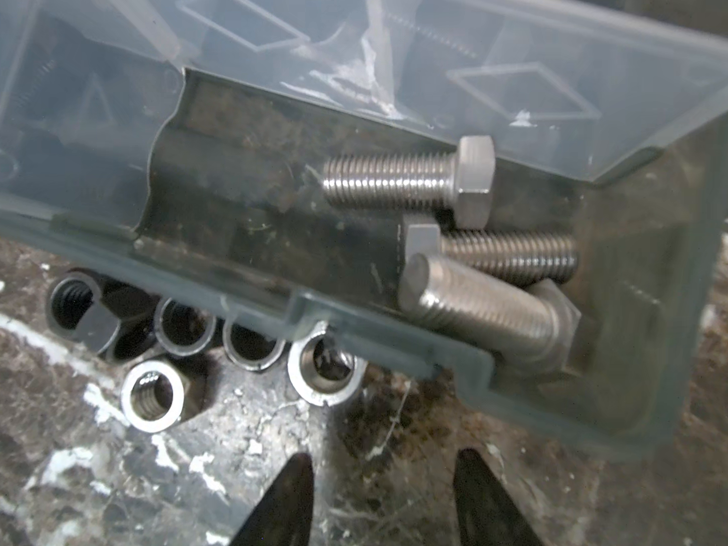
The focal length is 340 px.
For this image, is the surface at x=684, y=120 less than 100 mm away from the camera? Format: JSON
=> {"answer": true}
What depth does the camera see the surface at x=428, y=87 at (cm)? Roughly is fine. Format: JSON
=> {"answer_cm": 9}
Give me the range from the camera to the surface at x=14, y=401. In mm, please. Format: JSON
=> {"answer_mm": 127}
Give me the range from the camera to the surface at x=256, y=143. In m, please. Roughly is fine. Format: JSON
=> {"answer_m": 0.12}
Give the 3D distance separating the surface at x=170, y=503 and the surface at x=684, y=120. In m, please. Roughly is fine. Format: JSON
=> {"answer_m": 0.17}
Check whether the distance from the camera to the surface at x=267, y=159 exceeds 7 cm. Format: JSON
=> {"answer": true}
